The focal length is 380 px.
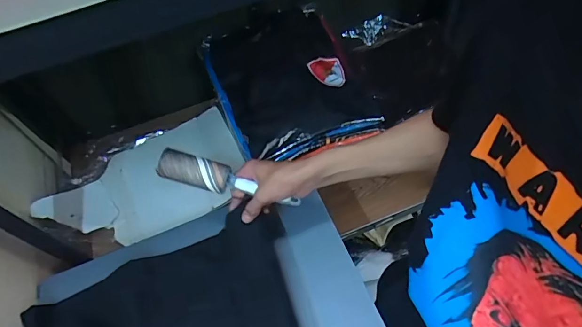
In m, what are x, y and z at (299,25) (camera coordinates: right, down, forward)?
(0.019, -0.302, 0.824)

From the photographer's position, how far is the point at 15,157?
2.336 feet

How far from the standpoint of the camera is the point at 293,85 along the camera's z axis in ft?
2.41

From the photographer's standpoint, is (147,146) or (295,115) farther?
(147,146)

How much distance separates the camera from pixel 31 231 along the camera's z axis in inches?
23.10

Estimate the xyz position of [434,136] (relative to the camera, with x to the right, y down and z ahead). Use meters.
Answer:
(0.193, -0.037, 0.508)

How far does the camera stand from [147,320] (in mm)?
556

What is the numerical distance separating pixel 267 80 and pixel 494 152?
51.3 cm

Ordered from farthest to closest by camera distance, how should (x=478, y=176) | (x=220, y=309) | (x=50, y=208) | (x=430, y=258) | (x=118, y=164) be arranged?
(x=118, y=164) > (x=50, y=208) > (x=220, y=309) > (x=430, y=258) > (x=478, y=176)

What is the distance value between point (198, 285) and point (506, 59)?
72.6 centimetres

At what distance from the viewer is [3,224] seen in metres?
0.54

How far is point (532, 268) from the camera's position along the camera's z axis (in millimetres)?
296

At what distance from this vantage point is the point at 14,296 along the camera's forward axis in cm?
65.2

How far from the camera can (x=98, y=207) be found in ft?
2.45

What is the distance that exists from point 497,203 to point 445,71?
57.8cm

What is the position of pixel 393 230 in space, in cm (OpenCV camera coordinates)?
(40.2, 26.4, 147.3)

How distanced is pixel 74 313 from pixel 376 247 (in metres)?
1.13

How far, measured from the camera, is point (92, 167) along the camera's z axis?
0.82 meters

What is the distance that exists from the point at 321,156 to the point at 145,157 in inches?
19.32

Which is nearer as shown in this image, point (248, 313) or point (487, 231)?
point (487, 231)

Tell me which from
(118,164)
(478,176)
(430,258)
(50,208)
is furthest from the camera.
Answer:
(118,164)

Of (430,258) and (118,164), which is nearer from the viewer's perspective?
(430,258)

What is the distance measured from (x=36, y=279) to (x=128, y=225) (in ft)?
0.57
